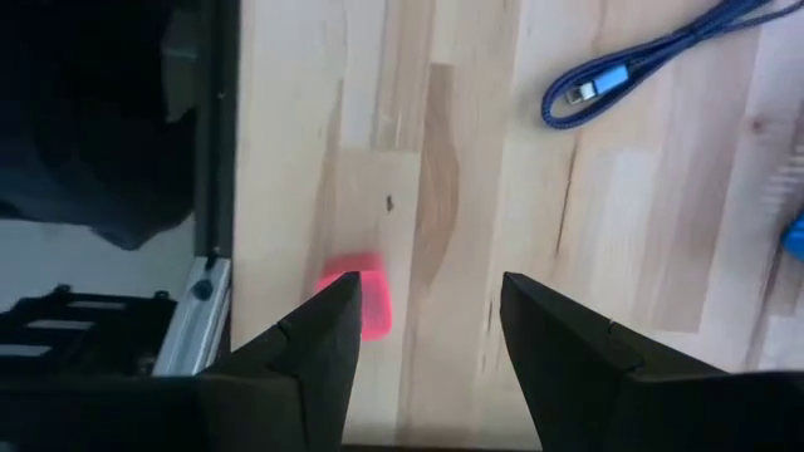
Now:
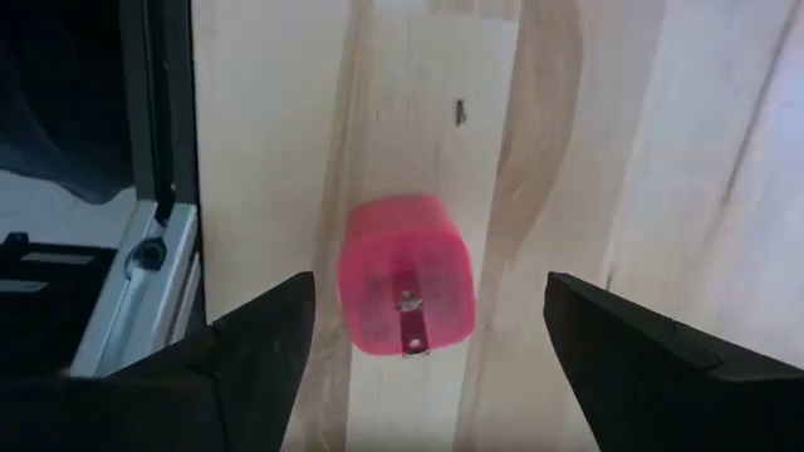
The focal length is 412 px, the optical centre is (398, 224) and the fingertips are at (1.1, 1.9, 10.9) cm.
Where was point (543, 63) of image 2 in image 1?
[437, 175]
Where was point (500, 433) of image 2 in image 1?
[428, 415]
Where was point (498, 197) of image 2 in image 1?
[415, 253]
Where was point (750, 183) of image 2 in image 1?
[569, 244]
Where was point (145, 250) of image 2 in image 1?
[198, 287]
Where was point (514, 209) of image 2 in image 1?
[425, 259]
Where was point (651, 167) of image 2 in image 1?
[507, 234]
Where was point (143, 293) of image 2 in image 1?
[198, 315]
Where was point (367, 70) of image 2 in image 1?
[335, 181]
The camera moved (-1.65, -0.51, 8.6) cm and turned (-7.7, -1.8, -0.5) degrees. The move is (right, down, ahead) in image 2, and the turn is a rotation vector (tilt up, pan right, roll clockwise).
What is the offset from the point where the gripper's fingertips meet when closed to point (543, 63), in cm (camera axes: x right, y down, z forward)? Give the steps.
Match in image 1: (437, 175)
Lens distortion: small
Corrected for the turn = (437, 175) rotated by (7.7, 1.8, 0.5) degrees = (452, 118)
Parallax in x = 452 - 543 = -91 px
Pixels from centre = 452 - 398 = 54 px
Depth = (focal length * move right - pixels from centre * move ahead) / parallax = (412 * (-1.65) - 54 * 8.6) / (-91) = (-679.8 - 464.4) / (-91) = -1144.2 / (-91) = 12.6 cm
Right of the camera = (x - centre x) * depth / focal length = (543 - 398) * 12.6 / 412 = 4.4 cm
Down from the camera = (y - centre y) * depth / focal length = (63 - 224) * 12.6 / 412 = -4.9 cm
From the fingertips = (right, down, depth) - fingertips = (4.4, -4.9, 12.6) - (1.1, 1.9, 10.9) = (3.3, -6.8, 1.7) cm
If I closed now, would that point be between the fingertips? no
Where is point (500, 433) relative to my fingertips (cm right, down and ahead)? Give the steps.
Match in image 1: (428, 415)
Lens distortion: small
Corrected for the turn = (428, 415) rotated by (7.7, 1.8, 0.5) degrees = (438, 352)
Parallax in y = 352 - 433 = -81 px
Pixels from centre = 352 - 224 = 128 px
Depth = (focal length * move down - pixels from centre * move ahead) / parallax = (412 * (-0.51) - 128 * 8.6) / (-81) = (-210.12 - 1100.8) / (-81) = -1310.92 / (-81) = 16.2 cm
Right of the camera = (x - centre x) * depth / focal length = (500 - 398) * 16.2 / 412 = 4.0 cm
Down from the camera = (y - centre y) * depth / focal length = (433 - 224) * 16.2 / 412 = 8.2 cm
From the fingertips = (right, down, depth) - fingertips = (4.0, 8.2, 16.2) - (1.1, 1.9, 10.9) = (2.9, 6.3, 5.3) cm
If I closed now, would that point be between the fingertips? no
